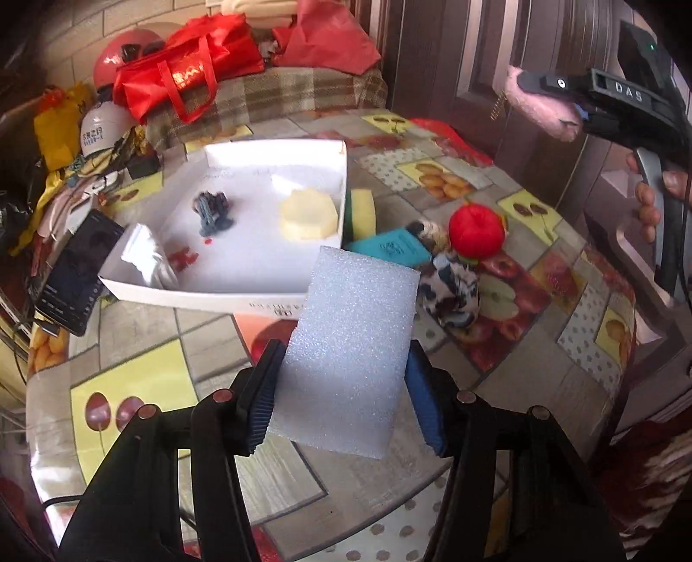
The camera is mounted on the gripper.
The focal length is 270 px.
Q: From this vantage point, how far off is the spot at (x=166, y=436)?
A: 2.3 in.
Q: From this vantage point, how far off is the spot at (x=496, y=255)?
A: 11.7 in.
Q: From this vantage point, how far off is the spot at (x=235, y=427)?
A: 2.5 in.
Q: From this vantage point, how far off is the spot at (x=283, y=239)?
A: 11.2 in.
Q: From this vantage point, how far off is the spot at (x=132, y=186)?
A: 15.1 in.
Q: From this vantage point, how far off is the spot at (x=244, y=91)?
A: 21.5 in.
